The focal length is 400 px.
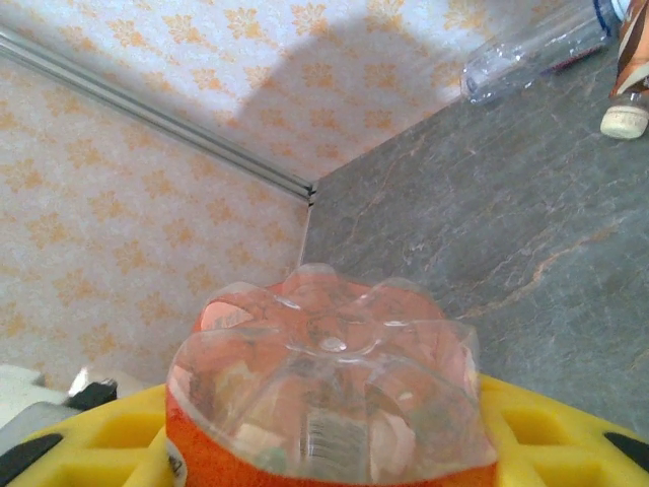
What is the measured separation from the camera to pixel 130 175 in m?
0.693

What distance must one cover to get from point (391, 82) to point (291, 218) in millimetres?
396

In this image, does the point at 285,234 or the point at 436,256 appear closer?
the point at 436,256

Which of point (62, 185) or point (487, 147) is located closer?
point (487, 147)

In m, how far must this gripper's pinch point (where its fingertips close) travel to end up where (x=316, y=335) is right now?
0.026

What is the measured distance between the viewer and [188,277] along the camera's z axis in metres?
0.719

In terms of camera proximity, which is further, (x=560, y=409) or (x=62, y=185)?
(x=62, y=185)

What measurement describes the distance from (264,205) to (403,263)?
0.403 metres

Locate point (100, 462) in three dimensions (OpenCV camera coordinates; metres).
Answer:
(-0.033, 0.032, 0.057)

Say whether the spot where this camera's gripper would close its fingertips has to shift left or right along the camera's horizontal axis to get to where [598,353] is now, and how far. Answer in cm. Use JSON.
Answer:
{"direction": "right", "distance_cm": 21.5}

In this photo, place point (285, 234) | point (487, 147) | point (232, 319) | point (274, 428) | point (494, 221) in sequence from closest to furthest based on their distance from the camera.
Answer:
1. point (274, 428)
2. point (232, 319)
3. point (494, 221)
4. point (487, 147)
5. point (285, 234)

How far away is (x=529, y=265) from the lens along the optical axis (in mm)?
387

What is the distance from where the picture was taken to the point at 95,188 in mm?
656

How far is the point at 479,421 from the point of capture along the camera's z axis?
0.066 m

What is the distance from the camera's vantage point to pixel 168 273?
0.700m

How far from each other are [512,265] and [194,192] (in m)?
0.581

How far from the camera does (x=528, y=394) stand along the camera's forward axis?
76 mm

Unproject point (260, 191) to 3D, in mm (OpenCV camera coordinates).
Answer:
(-146, -104, 844)

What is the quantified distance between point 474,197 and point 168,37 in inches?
18.91

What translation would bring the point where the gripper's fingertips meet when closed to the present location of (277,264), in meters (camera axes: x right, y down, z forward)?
(-0.108, 0.015, 0.740)

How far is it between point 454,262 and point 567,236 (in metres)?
0.126

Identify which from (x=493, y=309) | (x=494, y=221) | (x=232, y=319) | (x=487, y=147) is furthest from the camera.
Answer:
(x=487, y=147)

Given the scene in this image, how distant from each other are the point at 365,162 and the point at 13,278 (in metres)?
0.572

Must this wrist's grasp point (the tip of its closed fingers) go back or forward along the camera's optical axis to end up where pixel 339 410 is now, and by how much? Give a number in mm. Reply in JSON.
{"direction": "back", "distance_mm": 35}

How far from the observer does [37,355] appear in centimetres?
56.8

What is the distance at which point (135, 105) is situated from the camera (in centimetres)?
69.9

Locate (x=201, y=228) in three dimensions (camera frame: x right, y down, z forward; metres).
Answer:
(-0.242, -0.022, 0.751)
